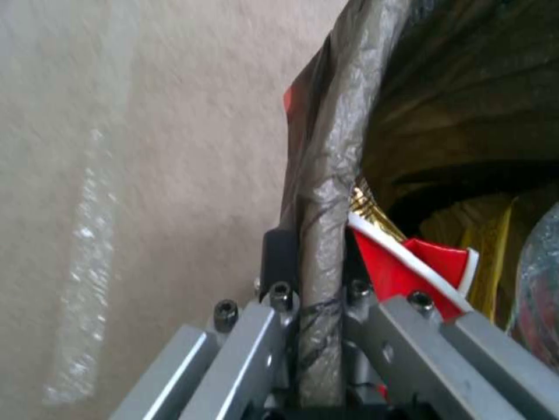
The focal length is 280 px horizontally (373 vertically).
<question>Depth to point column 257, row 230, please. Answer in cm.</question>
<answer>43.9</answer>
